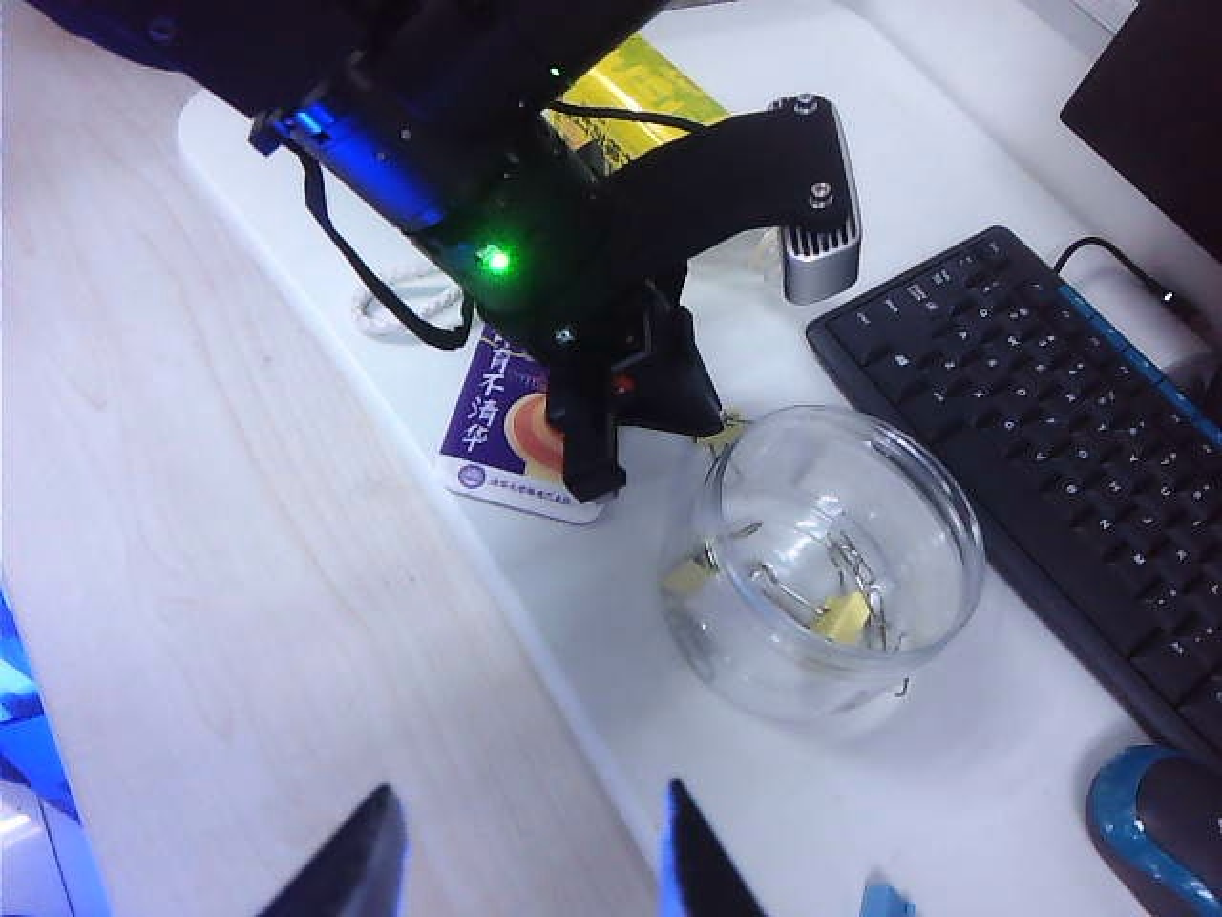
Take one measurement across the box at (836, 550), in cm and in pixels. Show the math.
True span: about 12.3 cm
Opposite edges: (771, 715), (887, 425)
Apparent span = sqrt((887 - 771)^2 + (715 - 425)^2) = 312 px
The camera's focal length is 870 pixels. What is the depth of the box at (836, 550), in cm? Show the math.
Depth = focal length * true span / apparent span = 870 * 12.3 / 312 = 34.3 cm
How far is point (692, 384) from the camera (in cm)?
32.6
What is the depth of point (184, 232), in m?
0.449
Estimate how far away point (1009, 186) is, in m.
0.550
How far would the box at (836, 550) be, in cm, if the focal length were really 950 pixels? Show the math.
Depth = focal length * true span / apparent span = 950 * 12.3 / 312 = 37.5 cm
